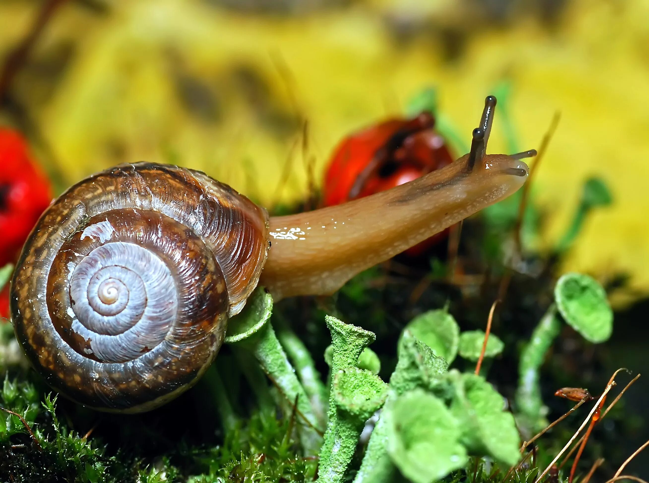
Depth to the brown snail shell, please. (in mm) 56 millimeters
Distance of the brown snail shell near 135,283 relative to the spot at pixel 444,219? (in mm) 23 millimeters
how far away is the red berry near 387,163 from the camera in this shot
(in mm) 78 millimeters
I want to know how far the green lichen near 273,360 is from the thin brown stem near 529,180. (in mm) 30 millimeters
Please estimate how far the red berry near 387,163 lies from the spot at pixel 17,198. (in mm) 37 millimeters
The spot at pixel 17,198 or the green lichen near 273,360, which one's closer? the green lichen near 273,360
